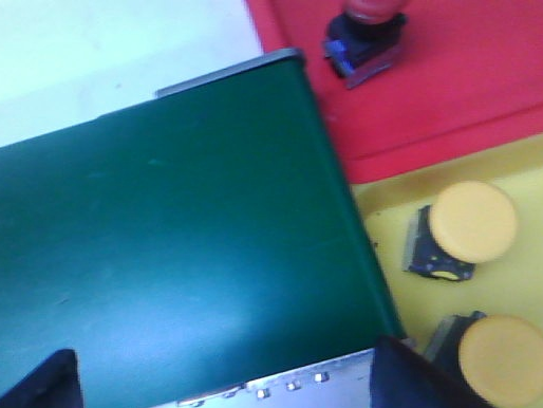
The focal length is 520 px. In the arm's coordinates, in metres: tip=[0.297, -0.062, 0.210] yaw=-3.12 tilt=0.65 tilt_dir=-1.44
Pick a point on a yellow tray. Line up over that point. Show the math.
Yellow tray: pixel (518, 284)
Where the gripper would land: (256, 390)
Gap right in the picture ≈ 0.149 m
Gap up in the picture ≈ 0.056 m
Picture right, in the arm's axes = (cos(yaw), sin(yaw)) = (cos(-3.12), sin(-3.12)) = (-1.000, -0.022)
Picture up, in the arm's axes = (-sin(yaw), cos(yaw)) = (0.022, -1.000)
Move = gap right * picture right + gap up * picture up = 0.149 * (-1.000, -0.022) + 0.056 * (0.022, -1.000) = (-0.148, -0.059) m
Target = tip + move = (0.297, -0.062) + (-0.148, -0.059) = (0.149, -0.121) m
Distance to move = sqrt((-0.148)^2 + (-0.059)^2) = 0.159 m
Already lined up (within 0.02 m)? 0.159 >= 0.02, so no
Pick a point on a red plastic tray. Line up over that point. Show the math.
Red plastic tray: pixel (473, 85)
Where the gripper would land: (256, 390)
Gap right in the picture ≈ 0.140 m
Gap up in the picture ≈ 0.181 m
Picture right, in the arm's axes = (cos(yaw), sin(yaw)) = (cos(-3.12), sin(-3.12)) = (-1.000, -0.022)
Picture up, in the arm's axes = (-sin(yaw), cos(yaw)) = (0.022, -1.000)
Move = gap right * picture right + gap up * picture up = 0.140 * (-1.000, -0.022) + 0.181 * (0.022, -1.000) = (-0.136, -0.184) m
Target = tip + move = (0.297, -0.062) + (-0.136, -0.184) = (0.161, -0.246) m
Distance to move = sqrt((-0.136)^2 + (-0.184)^2) = 0.229 m
Already lined up (within 0.02 m)? 0.229 >= 0.02, so no
